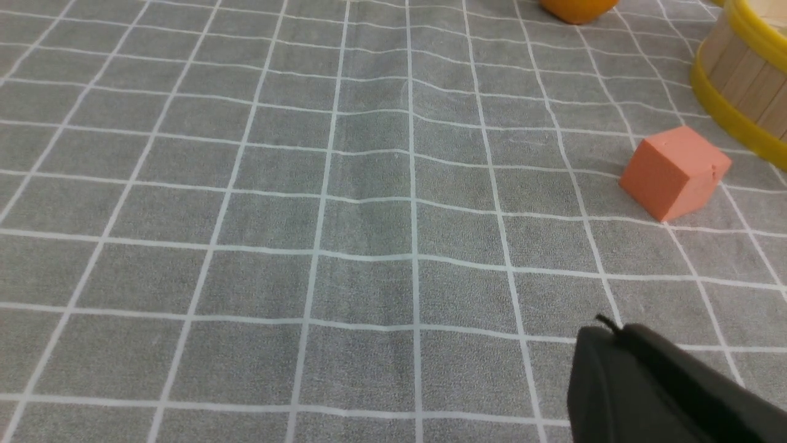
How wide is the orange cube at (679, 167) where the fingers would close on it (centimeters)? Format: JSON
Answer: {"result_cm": 5.2}
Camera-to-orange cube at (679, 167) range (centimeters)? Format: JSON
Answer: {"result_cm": 29.6}
